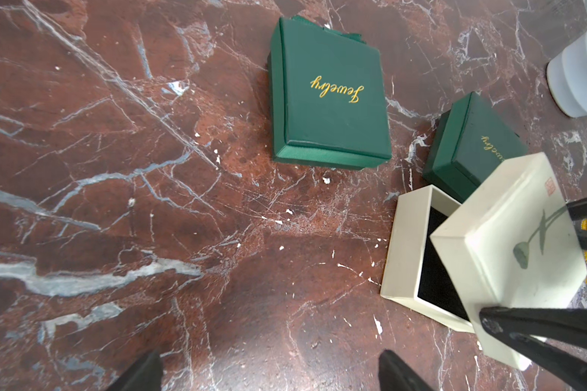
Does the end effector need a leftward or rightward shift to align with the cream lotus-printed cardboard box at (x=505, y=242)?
The cream lotus-printed cardboard box at (x=505, y=242)? right.
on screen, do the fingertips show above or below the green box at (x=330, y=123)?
In the image, the fingertips are below the green box at (x=330, y=123).
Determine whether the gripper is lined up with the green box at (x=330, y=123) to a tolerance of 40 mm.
No.
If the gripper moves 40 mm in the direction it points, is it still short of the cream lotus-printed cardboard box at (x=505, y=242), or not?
Yes.
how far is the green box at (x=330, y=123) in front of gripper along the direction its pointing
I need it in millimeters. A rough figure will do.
The green box at (x=330, y=123) is 115 mm ahead.
